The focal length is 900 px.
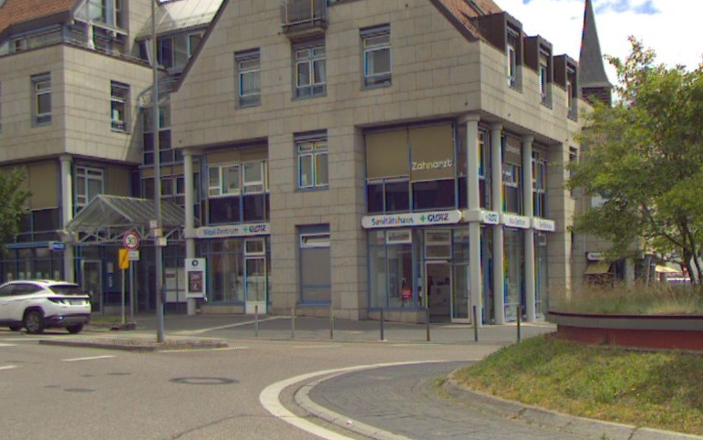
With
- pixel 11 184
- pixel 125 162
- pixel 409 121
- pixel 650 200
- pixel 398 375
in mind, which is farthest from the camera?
pixel 125 162

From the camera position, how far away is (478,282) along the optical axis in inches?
1283

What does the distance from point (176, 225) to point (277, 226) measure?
215 inches

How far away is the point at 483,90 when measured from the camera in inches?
1229

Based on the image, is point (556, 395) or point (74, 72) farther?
point (74, 72)

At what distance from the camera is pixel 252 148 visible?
35.7 m

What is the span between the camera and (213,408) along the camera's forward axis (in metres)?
10.4

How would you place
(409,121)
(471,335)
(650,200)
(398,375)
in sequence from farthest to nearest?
1. (409,121)
2. (471,335)
3. (398,375)
4. (650,200)

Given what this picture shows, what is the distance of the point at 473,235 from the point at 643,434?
2239 cm

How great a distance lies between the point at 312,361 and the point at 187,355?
2.44 meters

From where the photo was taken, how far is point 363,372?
1435 centimetres

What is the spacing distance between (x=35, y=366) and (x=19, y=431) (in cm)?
613

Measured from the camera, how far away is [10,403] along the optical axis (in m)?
10.0

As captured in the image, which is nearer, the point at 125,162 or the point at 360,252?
the point at 360,252

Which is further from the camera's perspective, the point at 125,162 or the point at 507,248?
the point at 125,162

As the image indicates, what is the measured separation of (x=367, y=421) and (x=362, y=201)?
958 inches

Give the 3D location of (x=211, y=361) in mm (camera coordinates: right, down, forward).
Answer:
(-2534, 2441, 16001)

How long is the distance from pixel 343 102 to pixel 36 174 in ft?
47.7

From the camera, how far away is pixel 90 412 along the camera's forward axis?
372 inches

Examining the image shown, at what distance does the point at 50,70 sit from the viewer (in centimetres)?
3727

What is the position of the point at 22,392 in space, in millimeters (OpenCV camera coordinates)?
(-4098, 2062, 10944)

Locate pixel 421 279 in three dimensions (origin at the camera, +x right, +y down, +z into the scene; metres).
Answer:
(2.55, 2.14, 33.04)

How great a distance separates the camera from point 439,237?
33.3 m
